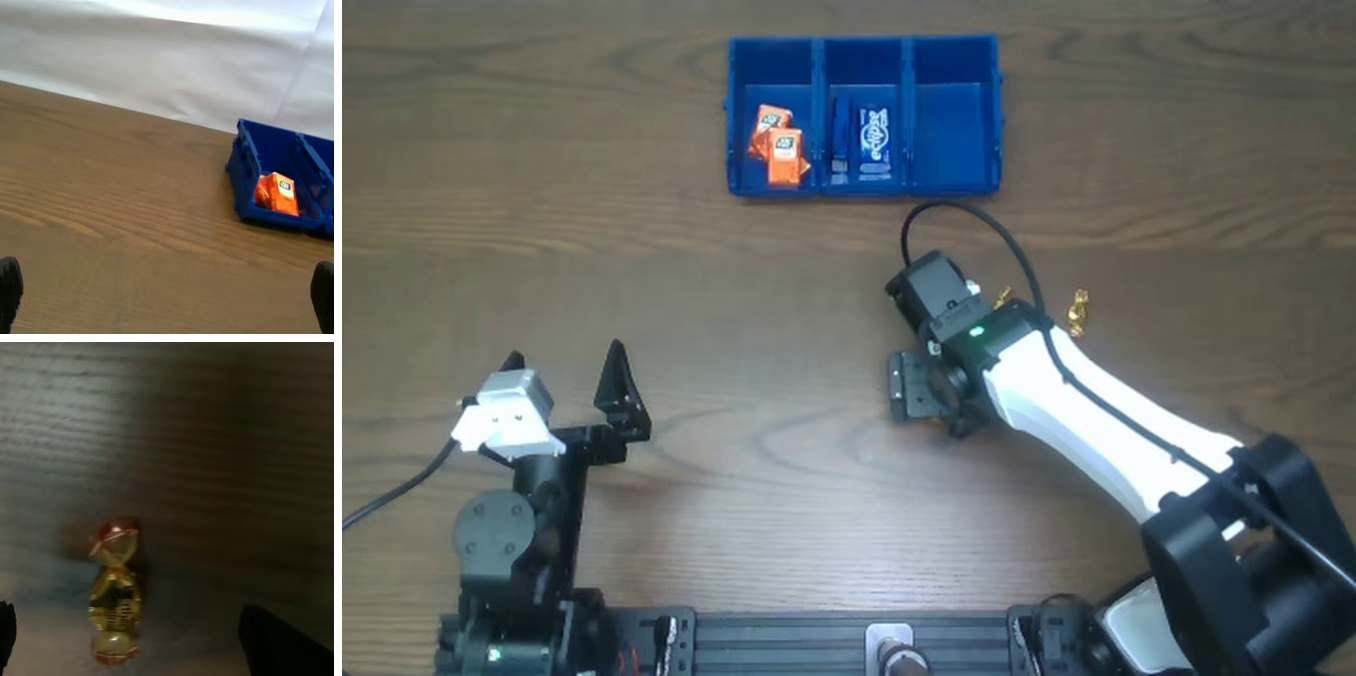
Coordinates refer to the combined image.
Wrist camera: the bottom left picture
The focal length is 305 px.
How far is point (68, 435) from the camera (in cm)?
10.8
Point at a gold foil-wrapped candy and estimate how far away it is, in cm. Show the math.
Pixel: (115, 594)
Opposite edges: (91, 592), (140, 592)
Size in the image = 140 - 91 = 49 px
Actual size ~ 1.9 cm
Depth = focal length * actual size / size in the image = 305 * 1.9 / 49 = 11.8 cm
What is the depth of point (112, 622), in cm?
11.6
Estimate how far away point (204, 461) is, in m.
0.108
